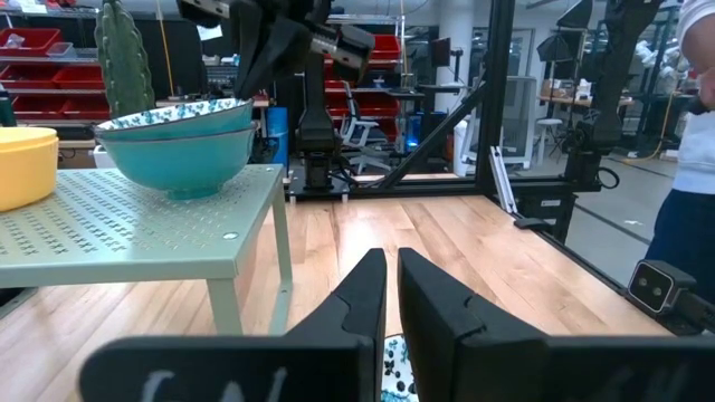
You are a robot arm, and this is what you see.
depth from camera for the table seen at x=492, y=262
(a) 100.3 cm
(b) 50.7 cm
(b) 50.7 cm
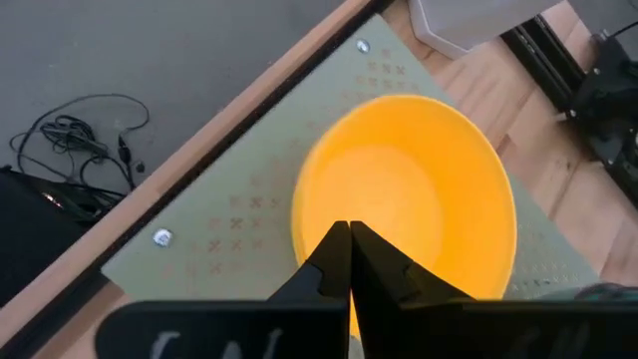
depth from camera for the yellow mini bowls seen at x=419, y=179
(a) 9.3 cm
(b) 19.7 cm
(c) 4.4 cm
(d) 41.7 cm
(b) 19.7 cm
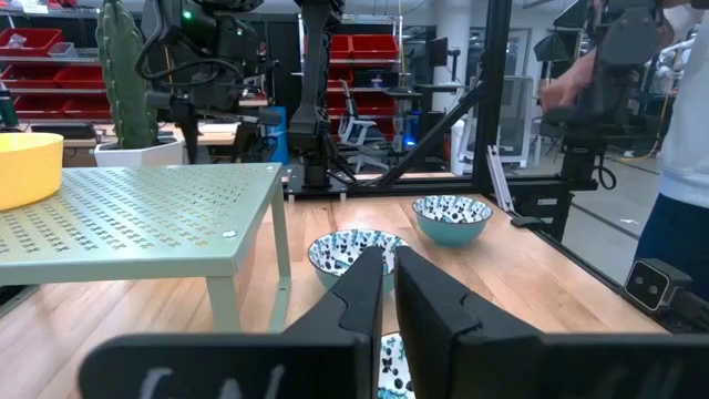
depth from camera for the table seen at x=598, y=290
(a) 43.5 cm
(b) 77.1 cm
(a) 43.5 cm
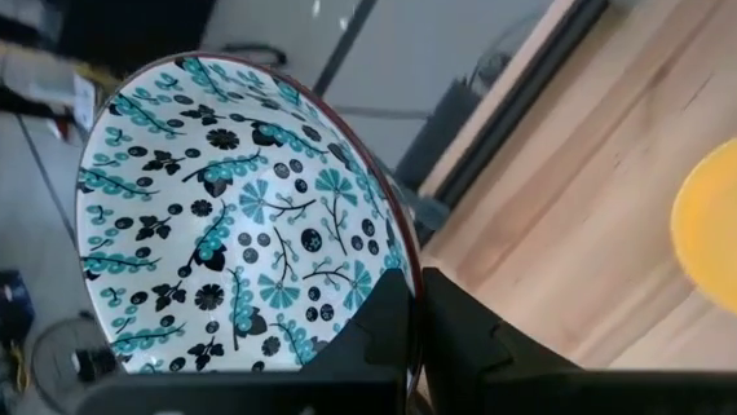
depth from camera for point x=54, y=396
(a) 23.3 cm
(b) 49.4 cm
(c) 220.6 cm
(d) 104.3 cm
(c) 220.6 cm
